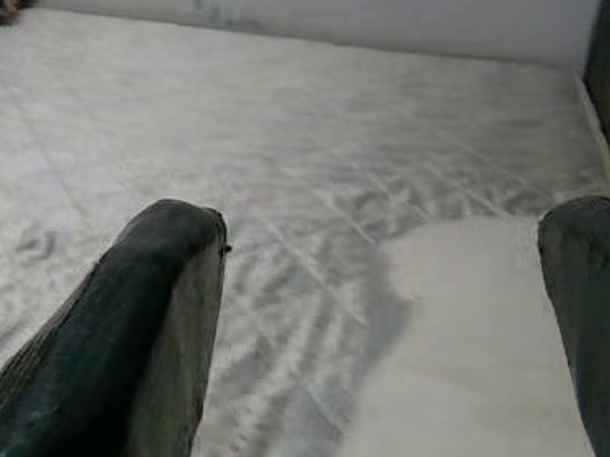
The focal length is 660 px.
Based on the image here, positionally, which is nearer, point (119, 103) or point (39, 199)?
point (39, 199)

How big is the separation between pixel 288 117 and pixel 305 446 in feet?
2.04

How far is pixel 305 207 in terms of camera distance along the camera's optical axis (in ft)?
2.81

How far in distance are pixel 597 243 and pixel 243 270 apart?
0.68 metres

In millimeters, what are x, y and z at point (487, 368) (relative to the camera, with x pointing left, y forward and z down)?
(-116, 425, 89)

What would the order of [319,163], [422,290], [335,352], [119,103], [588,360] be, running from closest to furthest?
[588,360] < [422,290] < [335,352] < [319,163] < [119,103]

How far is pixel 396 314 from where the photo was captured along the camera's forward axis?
21.10 inches

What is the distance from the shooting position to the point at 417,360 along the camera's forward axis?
46.3 cm

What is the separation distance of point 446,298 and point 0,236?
0.55 metres

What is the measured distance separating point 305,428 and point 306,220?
31.1cm

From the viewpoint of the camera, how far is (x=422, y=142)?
1.01 m

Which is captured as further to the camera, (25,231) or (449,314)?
(25,231)

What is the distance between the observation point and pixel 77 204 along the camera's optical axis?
2.804 feet

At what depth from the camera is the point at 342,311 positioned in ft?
2.30

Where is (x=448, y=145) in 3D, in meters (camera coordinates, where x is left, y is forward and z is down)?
(-0.220, 1.001, -0.127)

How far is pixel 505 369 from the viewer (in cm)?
41.9

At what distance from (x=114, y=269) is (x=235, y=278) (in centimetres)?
67.0

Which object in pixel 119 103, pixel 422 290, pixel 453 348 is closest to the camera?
pixel 453 348

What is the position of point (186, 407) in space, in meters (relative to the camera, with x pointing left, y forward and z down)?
(0.014, 0.084, 0.022)

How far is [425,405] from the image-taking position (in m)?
0.42

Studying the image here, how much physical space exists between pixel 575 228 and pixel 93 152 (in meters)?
0.94

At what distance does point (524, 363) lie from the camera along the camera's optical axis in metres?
0.42

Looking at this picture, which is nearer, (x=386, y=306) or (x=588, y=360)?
(x=588, y=360)
